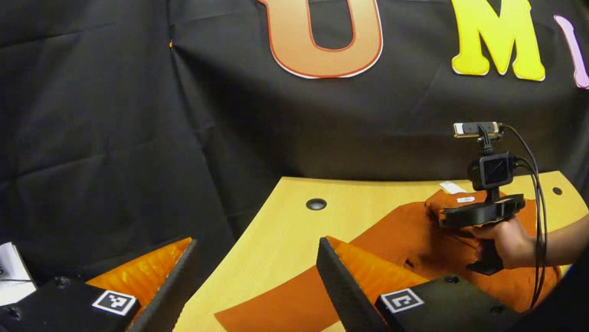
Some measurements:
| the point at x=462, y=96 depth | 48.3 cm. |
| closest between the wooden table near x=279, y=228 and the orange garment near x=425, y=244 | The orange garment. |
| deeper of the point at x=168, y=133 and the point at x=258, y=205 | The point at x=258, y=205. |
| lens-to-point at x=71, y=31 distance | 33.3 cm. |
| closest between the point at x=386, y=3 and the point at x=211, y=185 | The point at x=386, y=3. |
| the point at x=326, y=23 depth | 49.1 cm. |
